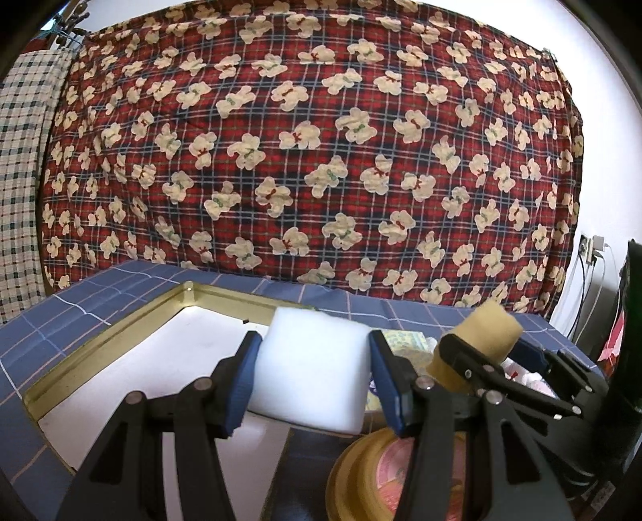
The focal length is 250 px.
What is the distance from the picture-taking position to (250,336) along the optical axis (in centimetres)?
10.8

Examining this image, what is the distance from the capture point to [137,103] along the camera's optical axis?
35.4cm

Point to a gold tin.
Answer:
(100, 341)

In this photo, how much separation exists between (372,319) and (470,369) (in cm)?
29.7

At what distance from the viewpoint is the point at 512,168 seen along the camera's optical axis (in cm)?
40.9

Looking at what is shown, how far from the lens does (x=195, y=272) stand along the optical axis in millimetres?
481

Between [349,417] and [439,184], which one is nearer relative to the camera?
[349,417]

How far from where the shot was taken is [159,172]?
0.413 metres

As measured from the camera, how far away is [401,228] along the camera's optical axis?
45.8 centimetres

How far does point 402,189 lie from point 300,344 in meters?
0.414

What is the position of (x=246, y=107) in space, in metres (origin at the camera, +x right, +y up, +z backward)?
(-0.125, 0.313, -0.369)

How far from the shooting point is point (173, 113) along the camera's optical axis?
1.211ft

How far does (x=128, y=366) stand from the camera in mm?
186

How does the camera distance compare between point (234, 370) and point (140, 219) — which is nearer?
point (234, 370)

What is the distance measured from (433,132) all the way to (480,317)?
40.8 centimetres

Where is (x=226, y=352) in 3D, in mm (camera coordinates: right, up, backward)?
(-99, -88, -255)

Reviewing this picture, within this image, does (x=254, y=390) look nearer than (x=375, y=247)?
Yes

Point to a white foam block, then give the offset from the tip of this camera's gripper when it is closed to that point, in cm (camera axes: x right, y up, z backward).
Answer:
[310, 372], offset (-0.1, -0.8, 3.0)

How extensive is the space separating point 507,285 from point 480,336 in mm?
536
